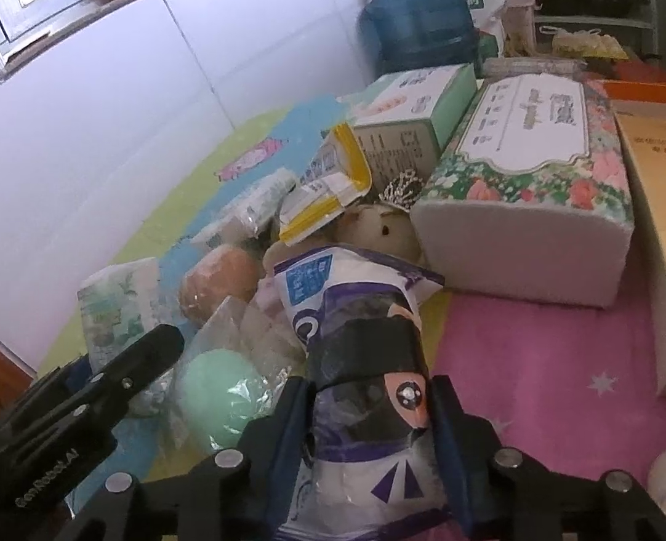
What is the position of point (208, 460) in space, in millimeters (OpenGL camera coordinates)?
(-29, -42, -75)

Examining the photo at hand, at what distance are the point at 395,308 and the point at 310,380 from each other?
0.037m

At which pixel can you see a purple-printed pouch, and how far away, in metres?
(367, 350), 0.112 metres

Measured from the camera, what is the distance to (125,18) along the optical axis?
36.3cm

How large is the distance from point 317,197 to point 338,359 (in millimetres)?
82

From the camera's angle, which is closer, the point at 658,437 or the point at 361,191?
the point at 658,437

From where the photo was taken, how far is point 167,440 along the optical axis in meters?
0.178

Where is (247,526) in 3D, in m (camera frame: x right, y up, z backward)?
(-0.019, -0.051, -0.063)

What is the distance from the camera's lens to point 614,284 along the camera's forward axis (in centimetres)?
11.7

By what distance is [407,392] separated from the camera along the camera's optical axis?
0.337 ft

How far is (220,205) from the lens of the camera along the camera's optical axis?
34.8cm

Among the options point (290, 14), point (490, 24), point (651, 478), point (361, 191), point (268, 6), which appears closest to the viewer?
point (651, 478)

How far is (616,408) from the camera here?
103mm

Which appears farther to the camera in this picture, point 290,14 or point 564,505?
point 290,14

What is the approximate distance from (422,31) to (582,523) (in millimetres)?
993

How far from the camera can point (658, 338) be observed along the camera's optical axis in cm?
10.3

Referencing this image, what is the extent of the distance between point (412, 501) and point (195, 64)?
58.1cm

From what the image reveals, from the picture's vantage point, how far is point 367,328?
11.8cm
